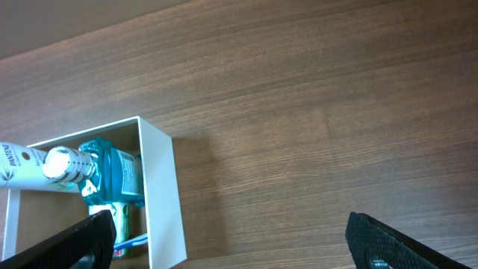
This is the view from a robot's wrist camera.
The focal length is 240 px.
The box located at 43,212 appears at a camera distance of 341 millimetres.
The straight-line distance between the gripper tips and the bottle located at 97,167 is 218 millimetres.
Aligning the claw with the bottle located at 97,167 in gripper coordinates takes 148 millimetres left and 67 millimetres down.
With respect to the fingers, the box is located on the left.
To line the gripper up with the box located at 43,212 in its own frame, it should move 276 millimetres left and 173 millimetres down.
